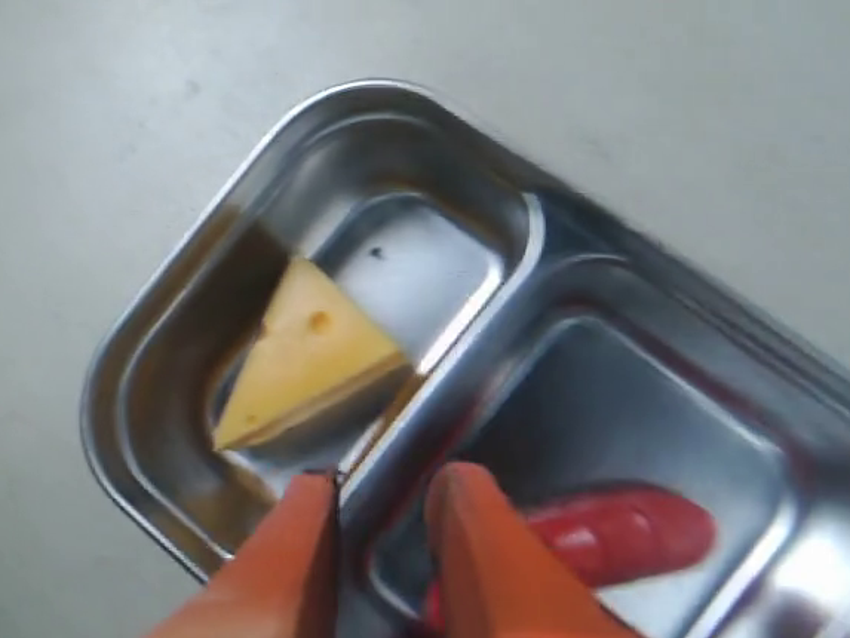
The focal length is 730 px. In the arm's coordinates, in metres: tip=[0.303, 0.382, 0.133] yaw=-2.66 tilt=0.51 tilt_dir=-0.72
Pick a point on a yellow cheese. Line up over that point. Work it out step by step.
Yellow cheese: at (319, 352)
Spot straight below the gripper: (465, 460)
Gap right in the image ≈ -0.046 m
Gap up in the image ≈ 0.037 m
Image right, in the arm's axes = (cos(yaw), sin(yaw)) = (cos(-2.66), sin(-2.66)) = (-0.886, -0.463)
Image up, in the arm's axes = (-sin(yaw), cos(yaw)) = (0.463, -0.886)
Move = gap right × image right + gap up × image up = -0.046 × (-0.886, -0.463) + 0.037 × (0.463, -0.886) = (0.058, -0.011) m
Target = tip + move = (0.303, 0.382) + (0.058, -0.011) = (0.361, 0.371) m
Length of the move = √(0.058² + (-0.011)²) = 0.059 m
Already lined up (within 0.02 m)? 0.059 ≥ 0.02, so no
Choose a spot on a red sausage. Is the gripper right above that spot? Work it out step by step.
Red sausage: at (632, 533)
Spot straight below the gripper: (465, 460)
Gap right in the image ≈ 0.054 m
Gap up in the image ≈ -0.018 m
Image right, in the arm's axes = (cos(yaw), sin(yaw)) = (cos(-2.66), sin(-2.66)) = (-0.886, -0.463)
Image up, in the arm's axes = (-sin(yaw), cos(yaw)) = (0.463, -0.886)
Move = gap right × image right + gap up × image up = 0.054 × (-0.886, -0.463) + (-0.018) × (0.463, -0.886) = (-0.056, -0.009) m
Target = tip + move = (0.303, 0.382) + (-0.056, -0.009) = (0.247, 0.373) m
Length of the move = √((-0.056)² + (-0.009)²) = 0.057 m
Lined up (within 0.02 m)? 0.057 ≥ 0.02, so no
